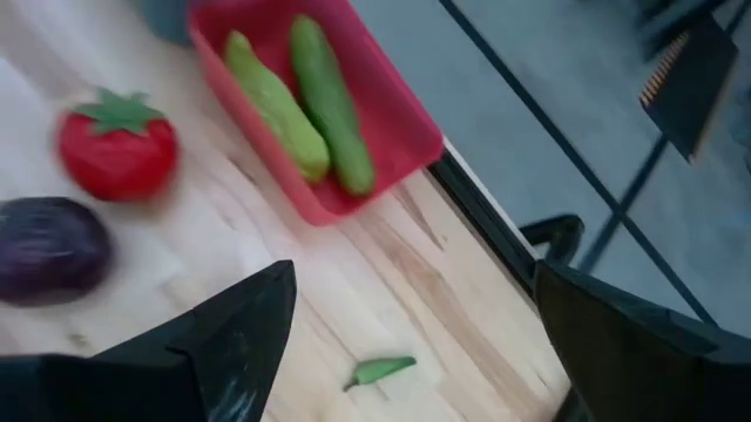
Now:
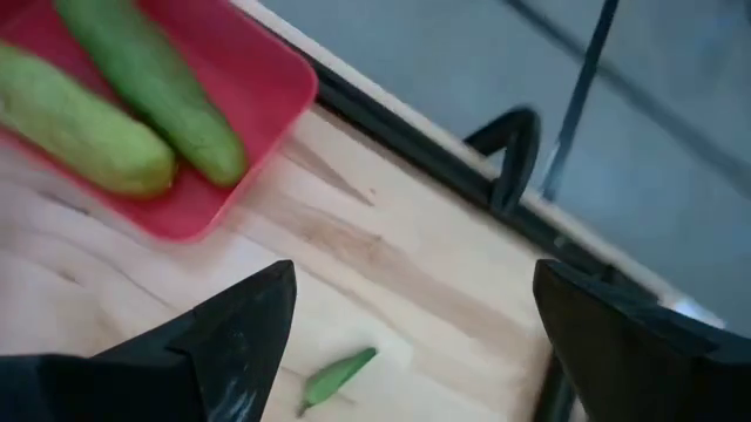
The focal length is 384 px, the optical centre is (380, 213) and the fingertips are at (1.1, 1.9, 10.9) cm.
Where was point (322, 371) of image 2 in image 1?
[370, 361]
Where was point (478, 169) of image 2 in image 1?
[527, 249]
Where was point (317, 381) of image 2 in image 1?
[365, 367]
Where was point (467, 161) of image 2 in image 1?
[521, 241]
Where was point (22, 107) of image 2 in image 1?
[263, 103]
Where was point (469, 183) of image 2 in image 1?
[518, 258]
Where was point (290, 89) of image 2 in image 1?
[419, 149]
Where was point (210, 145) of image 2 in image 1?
[356, 165]
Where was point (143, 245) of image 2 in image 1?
[281, 218]
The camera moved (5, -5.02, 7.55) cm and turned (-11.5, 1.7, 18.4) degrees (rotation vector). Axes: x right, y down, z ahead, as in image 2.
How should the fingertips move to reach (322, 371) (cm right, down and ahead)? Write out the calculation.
In image 1: (370, 361)
Lens distortion: small
With the camera's turn undone = (370, 361) rotated by (11.5, -1.7, -18.4) degrees = (392, 277)
Parallax in y = 277 − 371 = -94 px
Pixels from centre = 277 − 213 = 64 px
Depth = (focal length × move down − pixels from centre × move ahead) / parallax = (384 × (-5.02) − 64 × 7.55) / (-94) = (-1927.68 − 483.2) / (-94) = -2410.88 / (-94) = 25.6 cm
Right of the camera ≈ -3.8 cm
Down from the camera ≈ 10.7 cm
From the fingertips = (right, down, depth) − fingertips = (-3.8, 10.7, 25.6) − (1.1, 1.9, 10.9) = (-4.9, 8.8, 14.7) cm
Would closing now pinch that exact spot? no
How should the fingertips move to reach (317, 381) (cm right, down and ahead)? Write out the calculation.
In image 1: (365, 367)
Lens distortion: small
With the camera's turn undone = (365, 367) rotated by (11.5, -1.7, -18.4) degrees = (390, 283)
Parallax in y = 283 − 381 = -98 px
Pixels from centre = 283 − 213 = 70 px
Depth = (focal length × move down − pixels from centre × move ahead) / parallax = (384 × (-5.02) − 70 × 7.55) / (-98) = (-1927.68 − 528.5) / (-98) = -2456.18 / (-98) = 25.1 cm
Right of the camera = (x − centre x) × depth / focal length = (317 − 380) × 25.1 / 384 = -4.1 cm
Down from the camera = (y − centre y) × depth / focal length = (381 − 213) × 25.1 / 384 = 11.0 cm
From the fingertips = (right, down, depth) − fingertips = (-4.1, 11.0, 25.1) − (1.1, 1.9, 10.9) = (-5.2, 9.1, 14.2) cm
Would closing now pinch that exact spot? no
